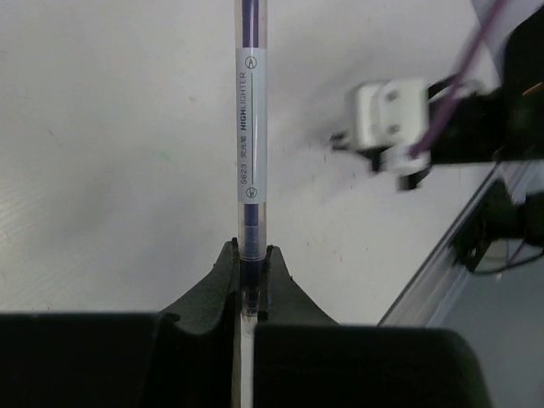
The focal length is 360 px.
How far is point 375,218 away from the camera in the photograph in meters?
0.484

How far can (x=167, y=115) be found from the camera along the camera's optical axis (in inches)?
13.26

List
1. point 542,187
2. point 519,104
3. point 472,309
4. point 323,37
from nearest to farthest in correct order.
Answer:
point 519,104
point 323,37
point 472,309
point 542,187

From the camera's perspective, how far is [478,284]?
24.18 inches

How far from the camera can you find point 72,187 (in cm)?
28.9

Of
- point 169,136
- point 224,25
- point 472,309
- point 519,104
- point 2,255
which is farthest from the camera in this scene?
point 472,309

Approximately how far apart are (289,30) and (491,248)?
0.517m

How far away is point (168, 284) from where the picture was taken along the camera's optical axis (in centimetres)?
32.7

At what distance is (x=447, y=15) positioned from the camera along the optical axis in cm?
61.6

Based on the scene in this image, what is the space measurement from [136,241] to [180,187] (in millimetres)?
64

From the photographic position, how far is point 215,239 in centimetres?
35.5

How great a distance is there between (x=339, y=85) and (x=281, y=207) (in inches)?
7.28

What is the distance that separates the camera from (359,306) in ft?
1.501

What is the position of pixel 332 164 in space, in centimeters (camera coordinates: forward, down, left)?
(44.6, -4.9, -7.4)

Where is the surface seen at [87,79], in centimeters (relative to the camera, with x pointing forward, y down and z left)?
(30.1, -10.4, 15.5)

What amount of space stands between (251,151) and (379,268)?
16.18 inches

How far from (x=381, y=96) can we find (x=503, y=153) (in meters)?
0.121

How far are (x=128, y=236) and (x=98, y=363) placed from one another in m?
0.300

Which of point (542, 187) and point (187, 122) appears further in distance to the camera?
point (542, 187)

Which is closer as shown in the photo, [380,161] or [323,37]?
[380,161]

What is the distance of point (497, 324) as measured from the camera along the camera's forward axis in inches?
25.29

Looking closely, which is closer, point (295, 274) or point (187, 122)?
point (187, 122)

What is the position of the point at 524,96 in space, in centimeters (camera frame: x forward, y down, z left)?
(21.6, -6.5, -15.3)
